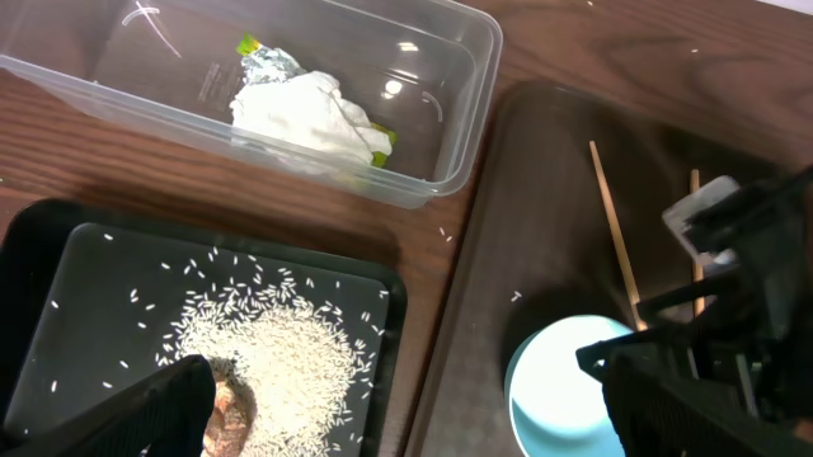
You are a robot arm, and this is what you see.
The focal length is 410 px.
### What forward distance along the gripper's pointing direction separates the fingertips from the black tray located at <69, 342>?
About 16.1 cm, forward only.

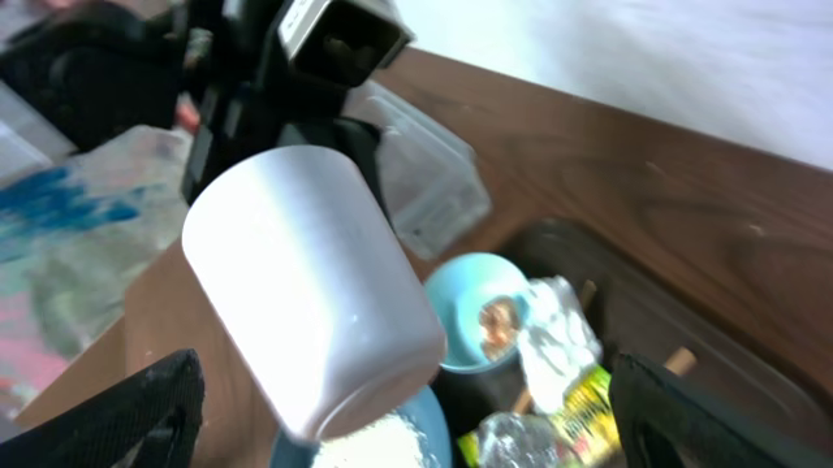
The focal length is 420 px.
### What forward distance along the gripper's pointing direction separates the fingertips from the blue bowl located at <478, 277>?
About 32.2 cm, forward only.

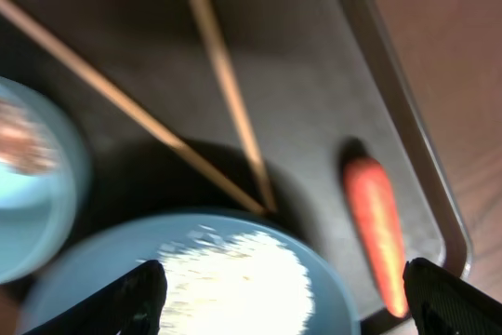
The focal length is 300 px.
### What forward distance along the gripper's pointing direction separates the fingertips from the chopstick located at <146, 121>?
About 10.9 cm, forward only.

